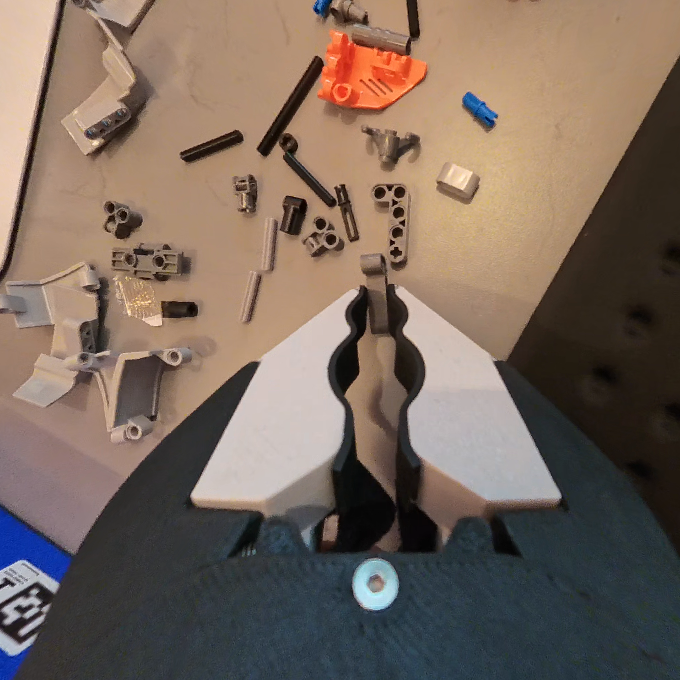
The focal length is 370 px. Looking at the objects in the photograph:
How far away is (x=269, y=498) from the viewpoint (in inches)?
2.59

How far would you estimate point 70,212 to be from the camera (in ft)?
0.666

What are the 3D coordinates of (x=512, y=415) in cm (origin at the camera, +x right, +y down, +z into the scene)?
(3.7, 1.6, 7.6)

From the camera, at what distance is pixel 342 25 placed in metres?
0.153

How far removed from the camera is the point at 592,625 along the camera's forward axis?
43 mm

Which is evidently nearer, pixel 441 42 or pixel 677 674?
pixel 677 674

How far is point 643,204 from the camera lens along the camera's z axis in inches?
4.28

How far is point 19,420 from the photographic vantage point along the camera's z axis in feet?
0.723

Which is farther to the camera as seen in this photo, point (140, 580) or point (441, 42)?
point (441, 42)

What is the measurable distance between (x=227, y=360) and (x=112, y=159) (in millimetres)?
117

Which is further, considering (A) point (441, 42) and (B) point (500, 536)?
(A) point (441, 42)

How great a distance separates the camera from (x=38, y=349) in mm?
214

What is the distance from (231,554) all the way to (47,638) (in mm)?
23

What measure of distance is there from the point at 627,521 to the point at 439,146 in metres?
0.140

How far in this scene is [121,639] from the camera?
49 millimetres

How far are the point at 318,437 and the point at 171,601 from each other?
0.033m

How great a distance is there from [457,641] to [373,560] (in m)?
0.014

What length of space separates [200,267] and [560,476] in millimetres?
169

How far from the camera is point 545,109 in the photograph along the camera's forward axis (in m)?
0.131

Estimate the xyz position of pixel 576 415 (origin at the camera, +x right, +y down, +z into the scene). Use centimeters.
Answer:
(7.9, 2.5, 11.5)

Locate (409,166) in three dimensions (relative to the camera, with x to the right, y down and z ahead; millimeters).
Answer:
(30, -72, 148)
